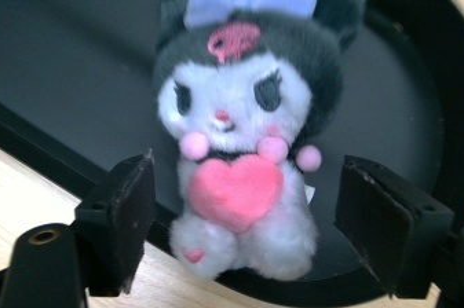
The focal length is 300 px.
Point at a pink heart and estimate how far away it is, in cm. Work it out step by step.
Position in the image: (234, 189)
Edge pixels: (197, 169), (271, 206)
Apparent size = sqrt((271 - 197)^2 + (206 - 169)^2) = 83 px
True size: about 2.7 cm
Depth = focal length * true size / apparent size = 300 * 2.7 / 83 = 9.8 cm
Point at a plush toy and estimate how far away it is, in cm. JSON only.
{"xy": [248, 74], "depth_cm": 10.0}
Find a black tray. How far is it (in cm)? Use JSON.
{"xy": [41, 63], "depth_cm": 14.9}
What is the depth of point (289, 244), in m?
0.092
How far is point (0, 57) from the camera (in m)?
0.149
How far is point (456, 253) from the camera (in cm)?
6.4
